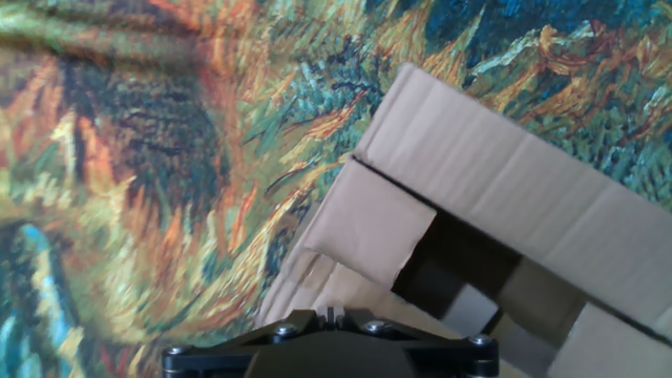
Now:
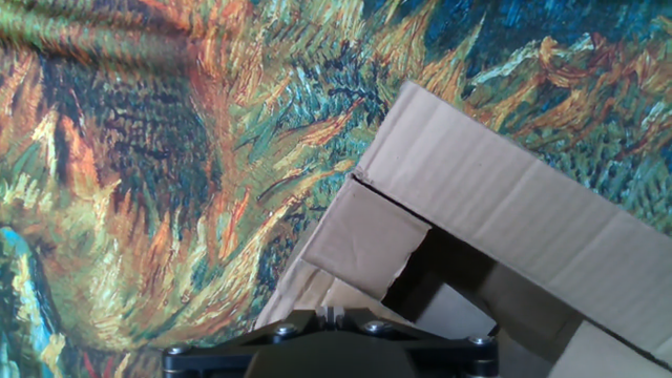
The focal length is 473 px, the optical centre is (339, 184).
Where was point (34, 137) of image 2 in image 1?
[53, 137]
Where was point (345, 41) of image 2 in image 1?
[348, 36]
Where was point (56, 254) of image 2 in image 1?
[74, 250]
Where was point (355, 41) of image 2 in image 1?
[357, 36]
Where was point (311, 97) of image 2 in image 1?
[315, 91]
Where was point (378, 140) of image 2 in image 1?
[377, 119]
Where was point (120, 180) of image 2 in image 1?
[134, 176]
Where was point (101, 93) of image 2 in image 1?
[115, 94]
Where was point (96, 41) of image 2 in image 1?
[111, 43]
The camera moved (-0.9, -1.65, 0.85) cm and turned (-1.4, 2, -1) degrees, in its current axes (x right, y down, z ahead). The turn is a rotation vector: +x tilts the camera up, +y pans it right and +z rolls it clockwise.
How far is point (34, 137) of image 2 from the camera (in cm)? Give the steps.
In image 1: (53, 137)
Lens distortion: small
Corrected for the turn = (53, 137) rotated by (1.4, -2, 1) degrees = (30, 119)
Disparity in y = 119 - 137 = -18 px
Pixels from centre = 119 - 184 = -65 px
Depth = (focal length * move down - pixels from centre * move ahead) / disparity = (473 * (-1.65) - (-65) * 0.85) / (-18) = (-780.45 - (-55.25)) / (-18) = -725.2 / (-18) = 40.3 cm
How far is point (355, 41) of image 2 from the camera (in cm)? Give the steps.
In image 1: (357, 36)
Lens distortion: small
Corrected for the turn = (357, 36) rotated by (1.4, -2, 1) degrees = (343, 24)
Disparity in y = 24 - 41 = -17 px
Pixels from centre = 24 - 184 = -160 px
Depth = (focal length * move down - pixels from centre * move ahead) / disparity = (473 * (-1.65) - (-160) * 0.85) / (-17) = (-780.45 - (-136)) / (-17) = -644.45 / (-17) = 37.9 cm
